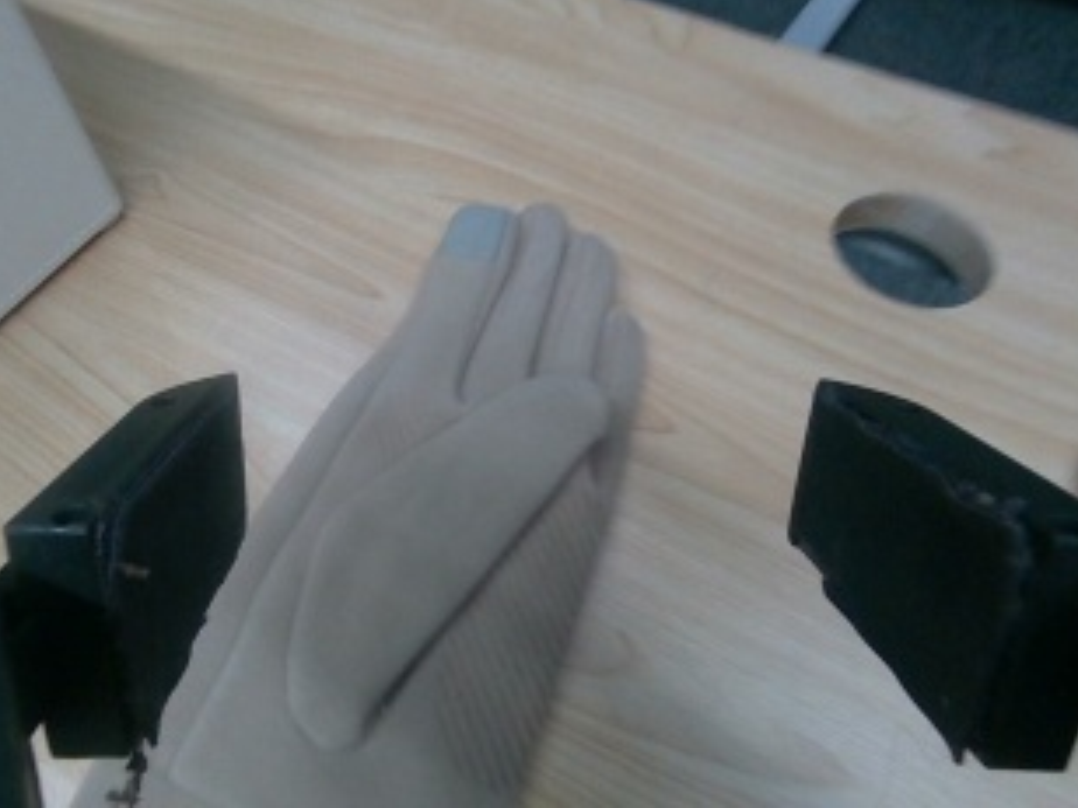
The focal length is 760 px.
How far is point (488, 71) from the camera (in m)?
0.302
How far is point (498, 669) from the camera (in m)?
0.183
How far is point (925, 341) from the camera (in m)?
0.230
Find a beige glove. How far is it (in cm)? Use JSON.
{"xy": [365, 694], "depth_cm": 18.1}
